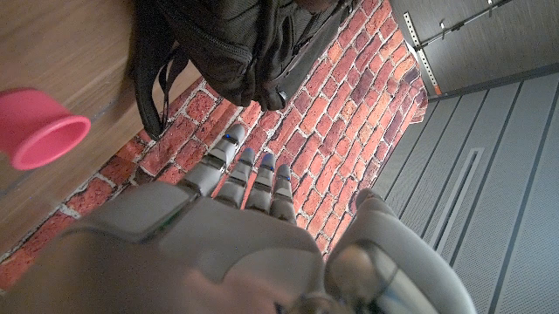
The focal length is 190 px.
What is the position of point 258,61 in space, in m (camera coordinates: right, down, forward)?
(-0.028, -0.109, 0.224)

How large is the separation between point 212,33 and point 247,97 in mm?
163

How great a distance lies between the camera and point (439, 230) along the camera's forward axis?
1.31m

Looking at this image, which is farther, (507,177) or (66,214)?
(507,177)

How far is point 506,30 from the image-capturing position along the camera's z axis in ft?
4.92

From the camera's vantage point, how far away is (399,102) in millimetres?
1041

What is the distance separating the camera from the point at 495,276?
39.72 inches

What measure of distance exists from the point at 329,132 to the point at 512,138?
151.7 centimetres

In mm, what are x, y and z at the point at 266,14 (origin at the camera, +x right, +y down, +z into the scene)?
(-13, -109, 152)

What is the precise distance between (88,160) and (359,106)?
0.96 m

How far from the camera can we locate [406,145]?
1.99 meters

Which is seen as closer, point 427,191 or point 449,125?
point 427,191

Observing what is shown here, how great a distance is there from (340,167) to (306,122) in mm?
253

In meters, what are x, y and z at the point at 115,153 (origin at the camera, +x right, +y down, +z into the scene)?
(-0.457, -0.025, 0.530)

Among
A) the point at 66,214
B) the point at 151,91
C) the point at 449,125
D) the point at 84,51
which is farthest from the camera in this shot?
the point at 449,125

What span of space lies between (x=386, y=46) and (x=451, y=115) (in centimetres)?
143.0

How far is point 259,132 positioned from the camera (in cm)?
70.7

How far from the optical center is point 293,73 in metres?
0.33

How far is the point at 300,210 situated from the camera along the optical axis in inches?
31.25

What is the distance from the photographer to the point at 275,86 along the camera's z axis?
289 millimetres

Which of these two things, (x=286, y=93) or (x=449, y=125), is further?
(x=449, y=125)

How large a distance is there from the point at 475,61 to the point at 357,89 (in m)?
1.68

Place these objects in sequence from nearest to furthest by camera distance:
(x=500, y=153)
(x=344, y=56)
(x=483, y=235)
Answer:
(x=344, y=56) < (x=483, y=235) < (x=500, y=153)
